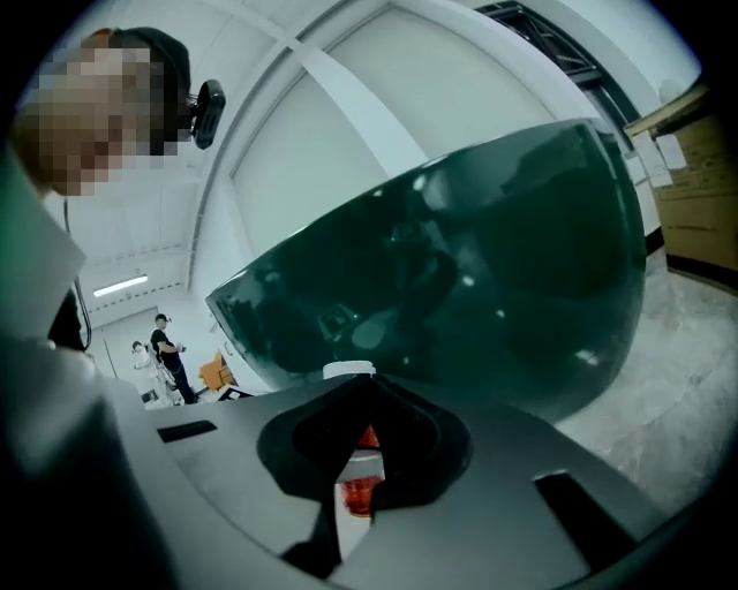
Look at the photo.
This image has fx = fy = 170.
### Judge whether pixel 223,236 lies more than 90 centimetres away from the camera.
yes

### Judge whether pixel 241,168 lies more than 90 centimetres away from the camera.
yes

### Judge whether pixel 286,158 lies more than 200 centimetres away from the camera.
no

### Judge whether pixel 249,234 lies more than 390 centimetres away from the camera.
no

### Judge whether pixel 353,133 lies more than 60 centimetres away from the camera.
yes

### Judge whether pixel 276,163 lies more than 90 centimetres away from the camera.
yes

